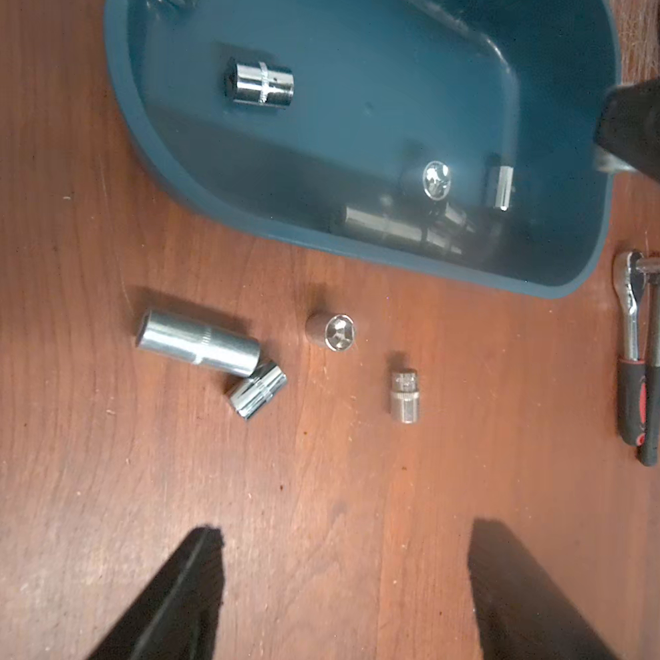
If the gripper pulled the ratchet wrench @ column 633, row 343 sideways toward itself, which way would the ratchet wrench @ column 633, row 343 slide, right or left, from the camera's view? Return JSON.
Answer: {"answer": "left"}
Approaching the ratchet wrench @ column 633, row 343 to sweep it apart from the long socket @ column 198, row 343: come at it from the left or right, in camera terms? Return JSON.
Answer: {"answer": "left"}
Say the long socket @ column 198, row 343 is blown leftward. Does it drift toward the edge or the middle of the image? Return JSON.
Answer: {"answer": "the edge"}
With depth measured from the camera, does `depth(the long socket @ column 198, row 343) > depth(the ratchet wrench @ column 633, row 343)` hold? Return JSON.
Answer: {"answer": "no"}
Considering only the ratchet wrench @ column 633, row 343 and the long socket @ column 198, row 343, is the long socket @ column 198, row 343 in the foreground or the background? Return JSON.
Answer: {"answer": "the foreground"}
